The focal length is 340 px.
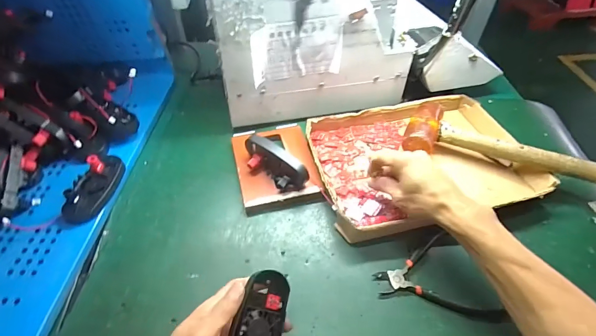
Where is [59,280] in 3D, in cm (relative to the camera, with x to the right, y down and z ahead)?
(-29.0, 13.6, 41.7)

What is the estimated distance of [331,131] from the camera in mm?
599

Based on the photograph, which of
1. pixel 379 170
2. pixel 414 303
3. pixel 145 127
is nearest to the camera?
pixel 414 303

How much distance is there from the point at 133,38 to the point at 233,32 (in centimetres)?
25.2

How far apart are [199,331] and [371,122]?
1.443ft

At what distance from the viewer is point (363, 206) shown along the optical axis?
1.625 ft

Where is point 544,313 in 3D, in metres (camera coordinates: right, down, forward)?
(0.219, 0.129, 0.305)

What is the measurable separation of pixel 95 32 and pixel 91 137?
20.5 cm

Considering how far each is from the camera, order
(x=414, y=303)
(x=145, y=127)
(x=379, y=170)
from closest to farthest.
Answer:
1. (x=414, y=303)
2. (x=379, y=170)
3. (x=145, y=127)

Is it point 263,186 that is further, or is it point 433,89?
point 433,89

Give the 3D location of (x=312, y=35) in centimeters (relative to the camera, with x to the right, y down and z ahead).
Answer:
(2.1, -19.5, 50.8)

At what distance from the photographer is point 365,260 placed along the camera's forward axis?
453 mm

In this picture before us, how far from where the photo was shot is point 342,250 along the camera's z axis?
46.5 centimetres

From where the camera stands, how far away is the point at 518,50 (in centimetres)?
184.9

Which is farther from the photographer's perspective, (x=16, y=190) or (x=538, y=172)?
(x=538, y=172)

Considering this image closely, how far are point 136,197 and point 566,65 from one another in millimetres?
2320

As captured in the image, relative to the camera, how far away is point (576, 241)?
1.537 feet

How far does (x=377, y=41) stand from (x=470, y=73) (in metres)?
0.21

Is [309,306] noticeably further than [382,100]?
No

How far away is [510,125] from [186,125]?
2.016 ft

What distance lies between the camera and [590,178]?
0.48 metres

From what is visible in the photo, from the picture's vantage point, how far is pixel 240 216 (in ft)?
1.63

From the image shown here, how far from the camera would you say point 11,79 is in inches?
19.75
